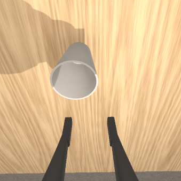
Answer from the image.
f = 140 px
the cup at (75, 73) depth from viewpoint	12 inches
viewer distance to the point at (3, 111)	17 inches
camera-to-point at (6, 46) distance	12 inches
depth to the point at (24, 110)	17 inches
